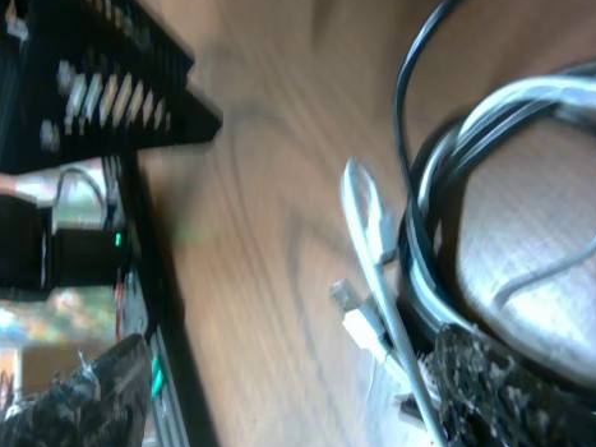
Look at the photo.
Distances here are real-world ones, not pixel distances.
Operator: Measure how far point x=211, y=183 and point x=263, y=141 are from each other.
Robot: Approximately 7.5 centimeters.
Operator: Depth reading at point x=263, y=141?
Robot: I'd say 26.9 centimeters.
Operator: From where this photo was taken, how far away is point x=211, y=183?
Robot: 32.5 centimeters from the camera.
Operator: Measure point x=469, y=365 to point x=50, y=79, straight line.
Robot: Approximately 13.3 centimeters.
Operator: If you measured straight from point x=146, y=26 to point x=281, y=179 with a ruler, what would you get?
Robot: Somewhere around 10.9 centimeters.
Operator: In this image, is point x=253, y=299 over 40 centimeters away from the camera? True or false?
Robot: false
